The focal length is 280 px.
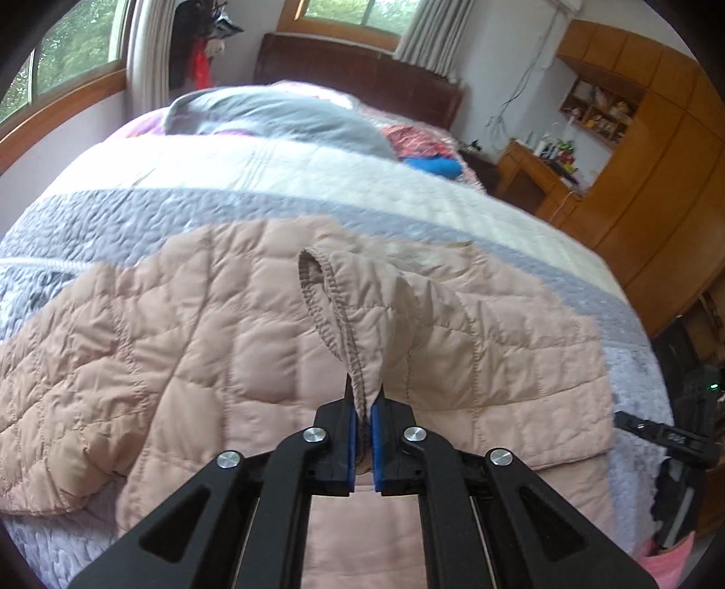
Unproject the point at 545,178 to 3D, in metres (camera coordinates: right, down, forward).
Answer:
(1.600, -1.127, 1.837)

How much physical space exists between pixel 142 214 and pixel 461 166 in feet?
4.875

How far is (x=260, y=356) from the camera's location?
0.613ft

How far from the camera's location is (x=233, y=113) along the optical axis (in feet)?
1.894

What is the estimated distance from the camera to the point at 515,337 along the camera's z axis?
9.86 inches

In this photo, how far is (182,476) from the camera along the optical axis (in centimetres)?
12.0

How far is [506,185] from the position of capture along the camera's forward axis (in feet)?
7.689

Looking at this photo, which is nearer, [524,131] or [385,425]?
[385,425]

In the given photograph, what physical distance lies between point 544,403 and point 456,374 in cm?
11.8

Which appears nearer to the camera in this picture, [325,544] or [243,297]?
[325,544]

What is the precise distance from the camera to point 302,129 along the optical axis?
24.41 inches

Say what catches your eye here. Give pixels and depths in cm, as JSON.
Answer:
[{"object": "grey pillow", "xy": [281, 118], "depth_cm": 60.8}, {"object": "large beige quilted jacket", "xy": [218, 345], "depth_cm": 18.2}]

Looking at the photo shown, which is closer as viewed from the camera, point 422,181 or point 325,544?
point 325,544

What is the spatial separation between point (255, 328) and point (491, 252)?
14.09 inches

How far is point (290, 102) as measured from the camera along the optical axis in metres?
0.619

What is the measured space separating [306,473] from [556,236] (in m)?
0.766

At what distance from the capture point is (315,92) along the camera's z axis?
159.8cm

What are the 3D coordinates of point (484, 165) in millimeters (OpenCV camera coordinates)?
(1179, -1375, 2241)
